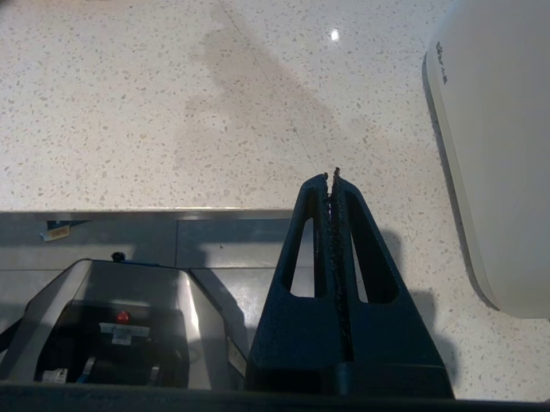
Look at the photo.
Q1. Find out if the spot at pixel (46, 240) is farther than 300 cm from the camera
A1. Nope

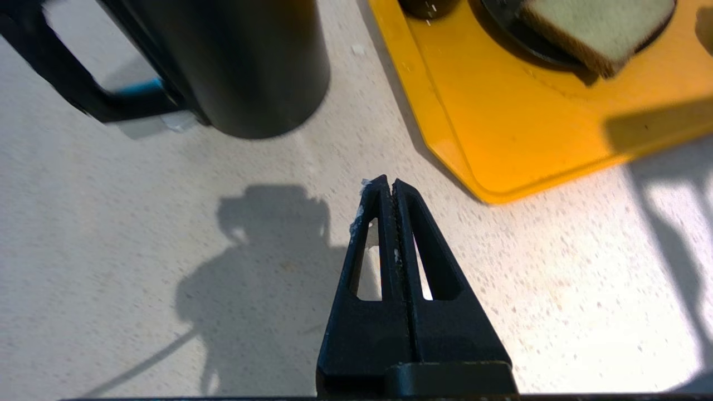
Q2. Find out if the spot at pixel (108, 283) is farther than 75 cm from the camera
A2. Nope

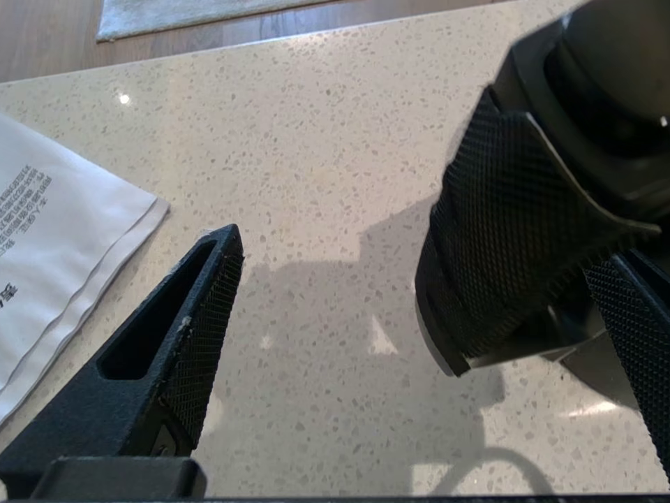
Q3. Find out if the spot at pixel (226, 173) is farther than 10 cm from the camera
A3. Yep

